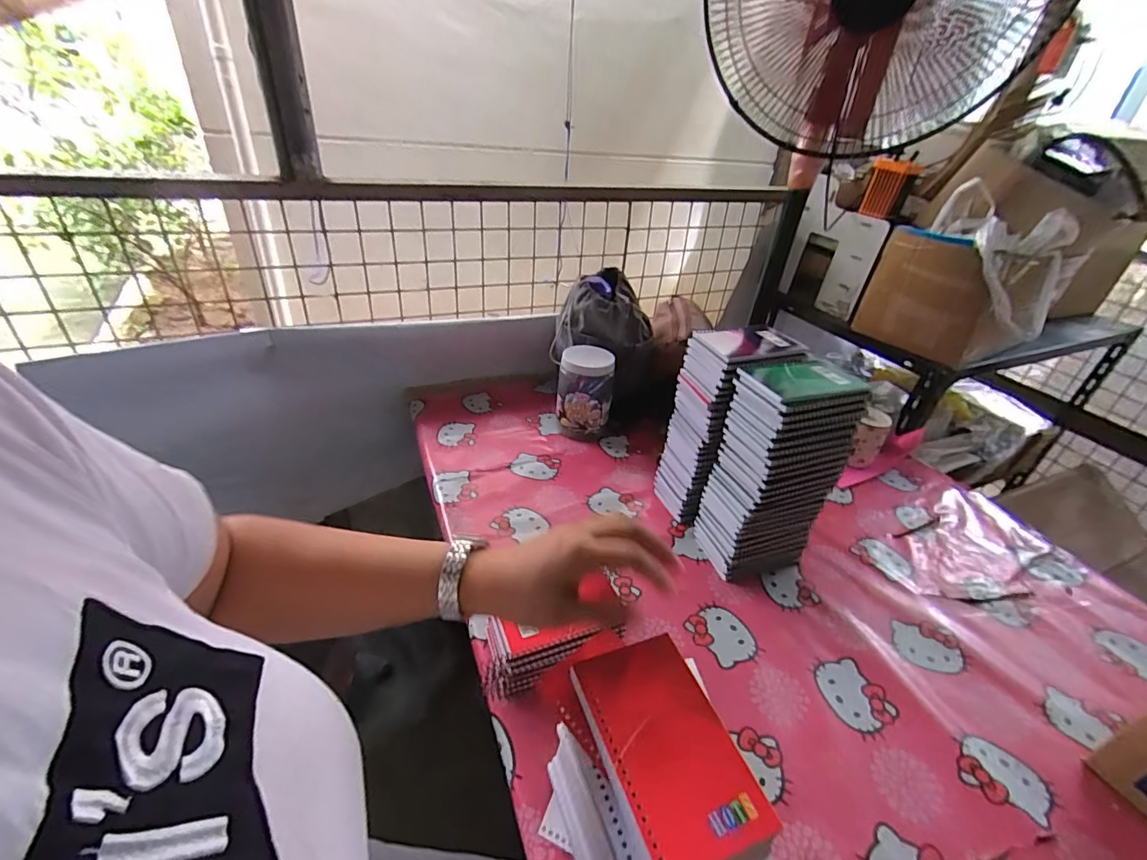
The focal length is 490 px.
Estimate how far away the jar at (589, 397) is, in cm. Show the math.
Edge pixels: (589, 345), (580, 439)
Real size ≈ 18.0 cm
Apparent size = √((589 − 580)² + (439 − 345)²) = 94 px
Depth = focal length × real size / apparent size = 490 × 18.0 / 94 = 93.8 cm
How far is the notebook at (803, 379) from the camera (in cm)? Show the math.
Edge pixels: (748, 385), (860, 378)
Real size ≈ 13.7 cm
Apparent size = √((860 − 748)² + (385 − 378)²) = 112 px
Depth = focal length × real size / apparent size = 490 × 13.7 / 112 = 59.9 cm
